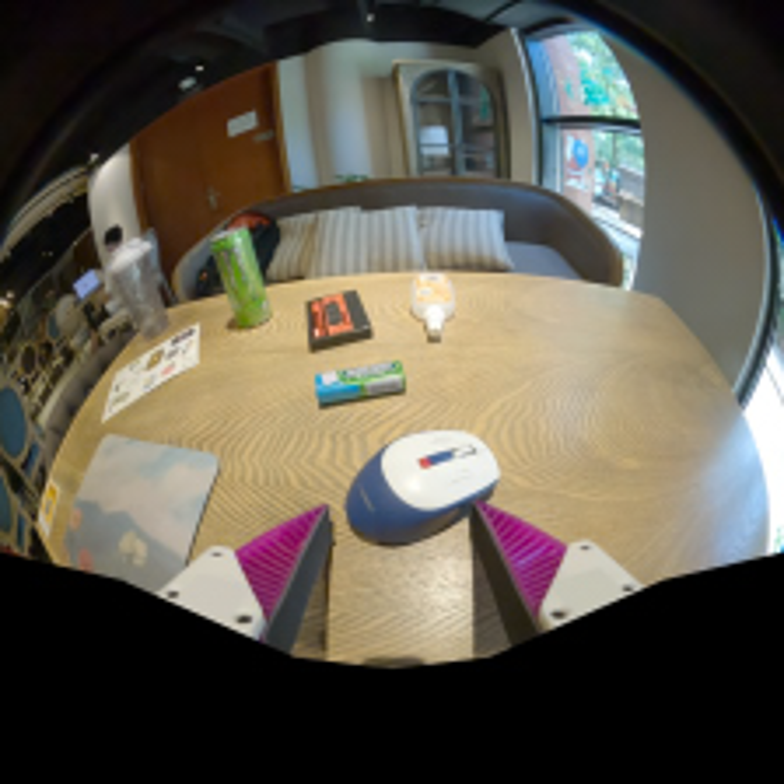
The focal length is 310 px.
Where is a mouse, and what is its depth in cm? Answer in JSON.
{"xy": [418, 484], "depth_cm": 17.7}
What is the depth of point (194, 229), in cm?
246.4
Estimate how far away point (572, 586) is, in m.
0.07
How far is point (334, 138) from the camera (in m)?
1.94
